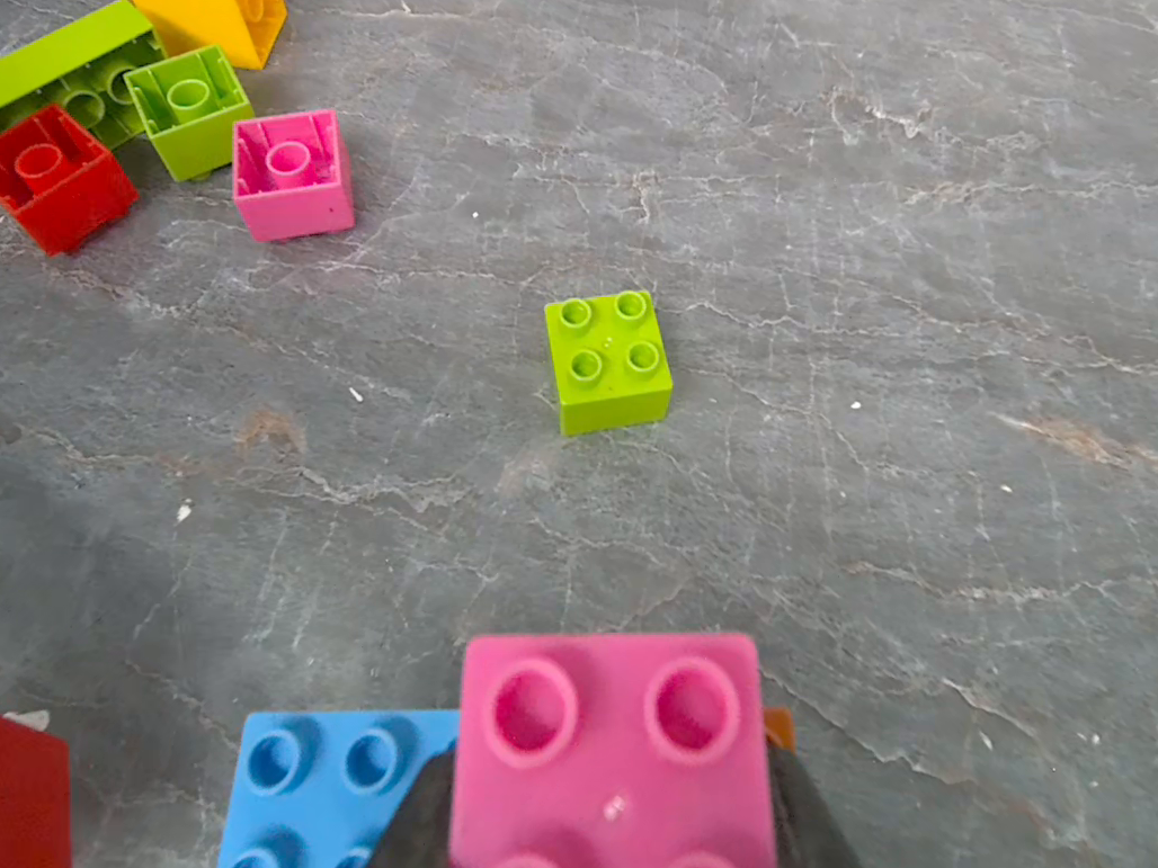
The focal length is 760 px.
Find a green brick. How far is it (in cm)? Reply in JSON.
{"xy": [609, 369], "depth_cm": 21.1}
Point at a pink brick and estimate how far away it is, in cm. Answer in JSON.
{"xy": [609, 829], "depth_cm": 7.3}
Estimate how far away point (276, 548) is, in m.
0.201
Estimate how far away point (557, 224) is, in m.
0.259
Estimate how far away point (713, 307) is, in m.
0.246
